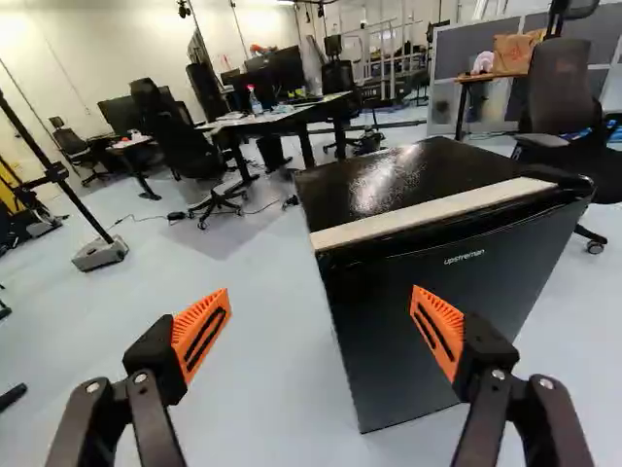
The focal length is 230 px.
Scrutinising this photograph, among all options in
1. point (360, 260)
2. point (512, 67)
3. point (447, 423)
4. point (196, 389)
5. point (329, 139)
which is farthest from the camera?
point (329, 139)

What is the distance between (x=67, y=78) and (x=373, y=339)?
262.36 inches

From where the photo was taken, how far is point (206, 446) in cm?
85.2

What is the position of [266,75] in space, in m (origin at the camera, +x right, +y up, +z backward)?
(-0.478, 1.501, -2.057)

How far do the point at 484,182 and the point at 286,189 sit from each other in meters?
2.500

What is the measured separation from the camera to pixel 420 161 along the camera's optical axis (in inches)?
22.28

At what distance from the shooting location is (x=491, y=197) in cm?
39.1

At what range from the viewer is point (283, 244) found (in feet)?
6.025

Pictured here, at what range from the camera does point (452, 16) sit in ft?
16.509

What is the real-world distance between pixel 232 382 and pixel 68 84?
626.2 centimetres

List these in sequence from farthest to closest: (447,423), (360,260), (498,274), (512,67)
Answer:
(512,67)
(447,423)
(498,274)
(360,260)

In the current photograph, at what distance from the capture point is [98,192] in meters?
4.481

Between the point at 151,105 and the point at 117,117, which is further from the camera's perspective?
the point at 117,117

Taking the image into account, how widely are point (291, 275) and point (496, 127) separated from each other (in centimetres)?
322.4

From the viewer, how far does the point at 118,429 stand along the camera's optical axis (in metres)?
0.105

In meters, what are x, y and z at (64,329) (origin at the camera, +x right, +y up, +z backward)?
(-1.747, -0.587, -1.533)

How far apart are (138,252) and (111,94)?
4.460 m

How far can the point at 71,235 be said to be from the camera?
9.461 ft

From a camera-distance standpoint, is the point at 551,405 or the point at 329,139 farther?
the point at 329,139

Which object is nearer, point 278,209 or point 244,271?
point 244,271

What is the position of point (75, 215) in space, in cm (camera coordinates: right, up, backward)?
(-380.9, 43.4, -352.0)

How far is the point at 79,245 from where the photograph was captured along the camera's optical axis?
2.600 meters

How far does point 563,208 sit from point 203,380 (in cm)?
134.7
